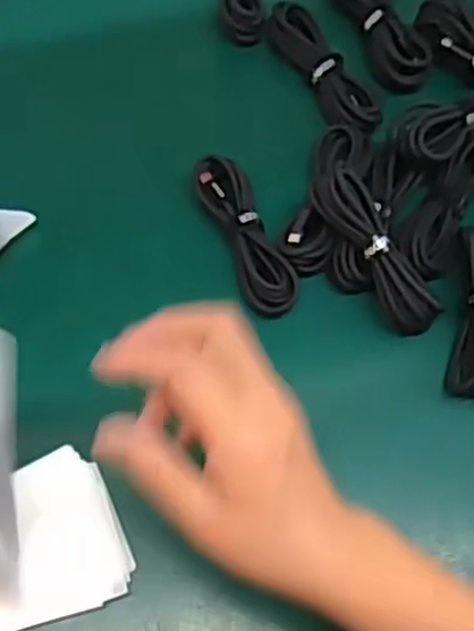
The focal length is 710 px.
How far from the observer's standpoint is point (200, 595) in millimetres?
374

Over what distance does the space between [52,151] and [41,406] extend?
0.18 m

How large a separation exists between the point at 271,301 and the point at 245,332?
0.458 feet

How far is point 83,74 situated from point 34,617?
0.38 meters

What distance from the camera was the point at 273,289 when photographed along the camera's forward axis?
453 millimetres

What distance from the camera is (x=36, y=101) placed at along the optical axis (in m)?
0.52

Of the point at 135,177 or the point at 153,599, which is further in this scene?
the point at 135,177

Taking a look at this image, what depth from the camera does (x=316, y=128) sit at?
0.53 metres

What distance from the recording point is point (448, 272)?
0.48 metres

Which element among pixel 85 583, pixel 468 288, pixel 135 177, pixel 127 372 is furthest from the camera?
pixel 135 177

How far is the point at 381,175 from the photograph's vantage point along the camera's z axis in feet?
1.63

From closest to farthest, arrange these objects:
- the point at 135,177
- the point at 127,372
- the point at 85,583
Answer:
the point at 127,372, the point at 85,583, the point at 135,177

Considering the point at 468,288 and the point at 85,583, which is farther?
the point at 468,288

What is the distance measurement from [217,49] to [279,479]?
1.219 feet

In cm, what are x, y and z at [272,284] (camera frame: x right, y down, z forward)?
(2.1, -1.6, 45.4)

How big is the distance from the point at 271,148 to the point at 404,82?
0.330ft

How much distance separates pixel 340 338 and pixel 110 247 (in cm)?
16.7

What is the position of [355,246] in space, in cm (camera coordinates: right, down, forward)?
(7.1, -3.9, 45.5)

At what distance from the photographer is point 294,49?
0.55 meters

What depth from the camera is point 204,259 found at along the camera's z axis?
0.50 metres

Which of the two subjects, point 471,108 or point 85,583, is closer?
point 85,583

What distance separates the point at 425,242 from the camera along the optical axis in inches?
18.81

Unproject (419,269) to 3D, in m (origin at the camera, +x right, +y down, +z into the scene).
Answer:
(0.111, -0.025, 0.464)
